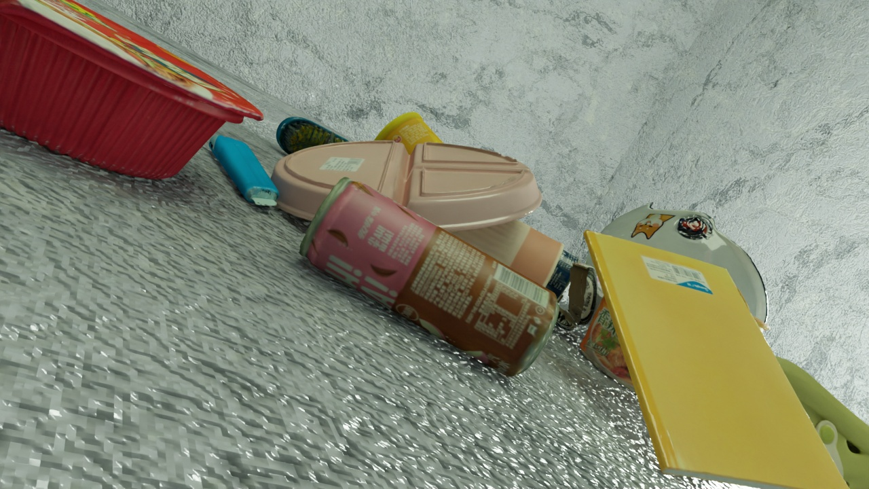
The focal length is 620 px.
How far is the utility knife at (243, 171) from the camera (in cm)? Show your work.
Opposite edges: (219, 135), (271, 206)
True span parallel to the image plane ≈ 6.9 cm
Span in the image = √((271 − 219)² + (206 − 135)²) = 88 px
Depth = focal length × true span / span in the image = 620 × 6.9 / 88 = 48.6 cm
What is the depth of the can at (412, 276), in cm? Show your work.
Opposite edges: (316, 212), (545, 343)
True span parallel to the image plane ≈ 15.6 cm
Span in the image = √((545 − 316)² + (343 − 212)²) = 264 px
Depth = focal length × true span / span in the image = 620 × 15.6 / 264 = 36.6 cm
